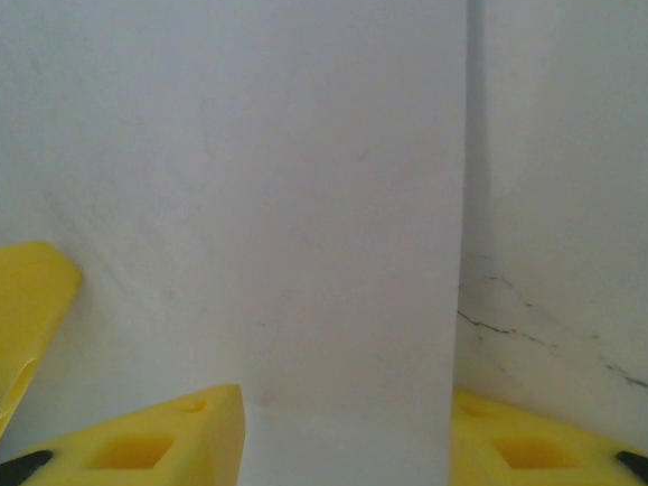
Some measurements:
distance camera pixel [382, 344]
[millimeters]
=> 99
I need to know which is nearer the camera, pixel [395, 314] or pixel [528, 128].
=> pixel [528, 128]
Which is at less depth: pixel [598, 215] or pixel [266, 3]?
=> pixel [598, 215]
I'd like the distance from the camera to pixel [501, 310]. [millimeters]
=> 79
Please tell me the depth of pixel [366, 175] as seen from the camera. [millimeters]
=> 91
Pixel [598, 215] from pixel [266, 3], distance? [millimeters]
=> 77
